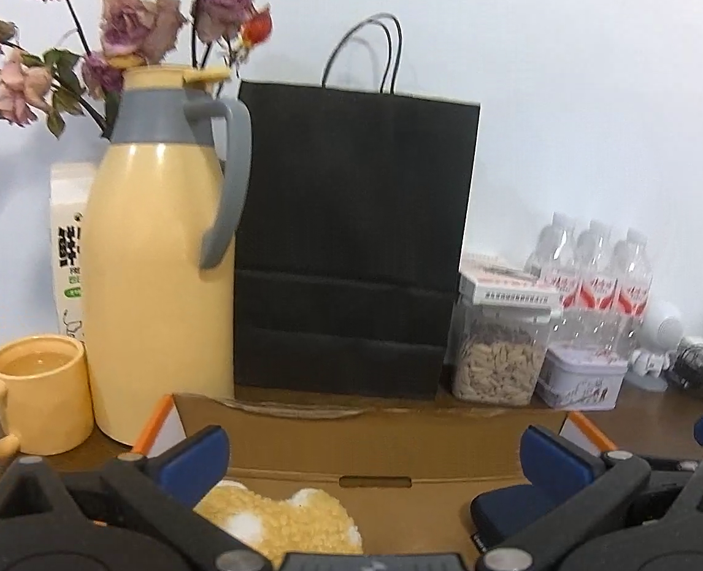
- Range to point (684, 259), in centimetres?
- 60.8 centimetres
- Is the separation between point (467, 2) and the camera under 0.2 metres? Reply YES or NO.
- NO
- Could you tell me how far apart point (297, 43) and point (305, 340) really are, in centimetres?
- 36.9 centimetres
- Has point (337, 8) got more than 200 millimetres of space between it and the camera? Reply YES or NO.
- YES
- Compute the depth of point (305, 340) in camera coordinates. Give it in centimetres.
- 49.5 centimetres
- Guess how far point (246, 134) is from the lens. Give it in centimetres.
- 30.8 centimetres
